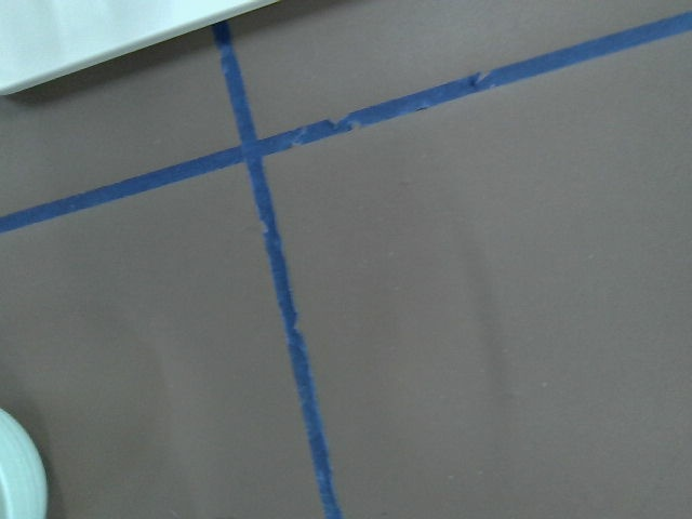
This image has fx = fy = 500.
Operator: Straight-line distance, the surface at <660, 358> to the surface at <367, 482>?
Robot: About 16.8 cm, straight-line.
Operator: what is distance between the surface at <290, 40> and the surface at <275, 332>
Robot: roughly 16.8 cm
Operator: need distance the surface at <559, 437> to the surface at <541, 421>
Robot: Straight line: 1.2 cm.
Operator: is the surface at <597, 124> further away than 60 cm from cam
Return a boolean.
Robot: false
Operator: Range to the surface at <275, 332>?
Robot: Depth: 28.4 cm.
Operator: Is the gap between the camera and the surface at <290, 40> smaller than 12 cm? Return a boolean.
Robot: false
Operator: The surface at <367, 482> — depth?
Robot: Close to 27.4 cm.
